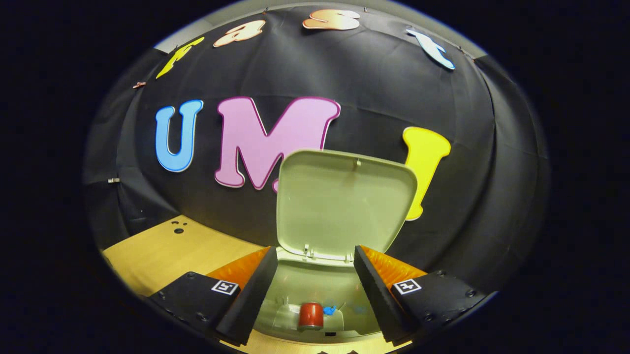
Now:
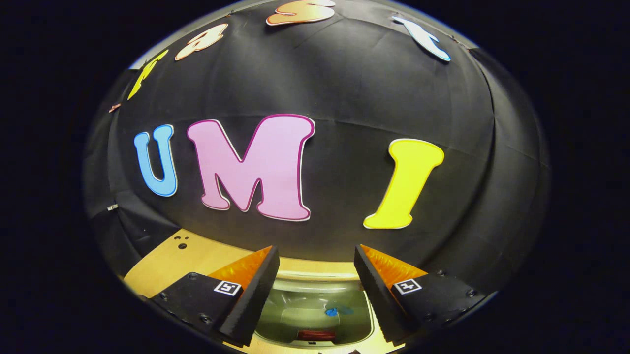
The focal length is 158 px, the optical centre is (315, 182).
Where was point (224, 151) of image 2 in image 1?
[252, 125]
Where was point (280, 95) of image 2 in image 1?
[311, 83]
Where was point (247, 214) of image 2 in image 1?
[260, 194]
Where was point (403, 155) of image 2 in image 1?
[415, 141]
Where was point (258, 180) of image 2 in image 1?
[280, 154]
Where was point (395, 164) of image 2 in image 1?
[408, 150]
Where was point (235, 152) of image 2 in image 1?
[263, 127]
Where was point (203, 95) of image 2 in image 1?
[239, 76]
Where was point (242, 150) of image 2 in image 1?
[270, 125]
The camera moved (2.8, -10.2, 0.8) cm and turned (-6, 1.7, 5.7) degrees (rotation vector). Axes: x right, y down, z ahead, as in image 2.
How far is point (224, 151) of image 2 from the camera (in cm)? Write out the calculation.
Match in image 1: (252, 125)
Lens distortion: too large to triangulate
Depth ≈ 34.4 cm
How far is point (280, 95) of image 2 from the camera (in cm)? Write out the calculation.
Match in image 1: (311, 83)
Lens distortion: too large to triangulate
Depth ≈ 28.4 cm
